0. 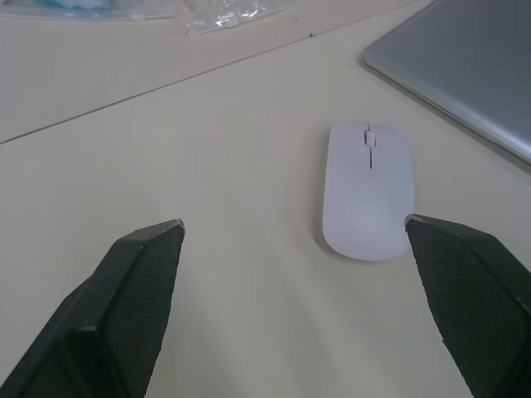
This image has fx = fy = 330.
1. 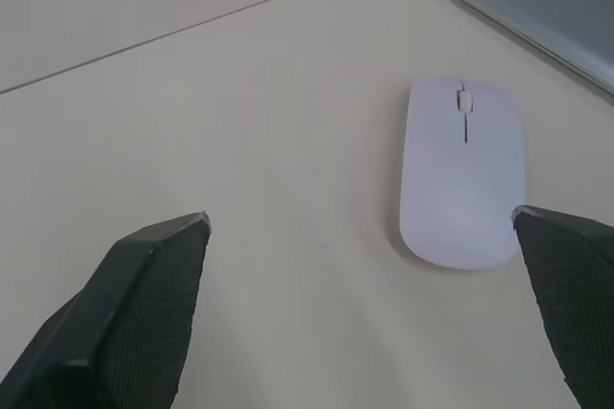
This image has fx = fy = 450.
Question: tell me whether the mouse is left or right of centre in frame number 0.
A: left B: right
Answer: B

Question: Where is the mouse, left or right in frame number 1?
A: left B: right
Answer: B

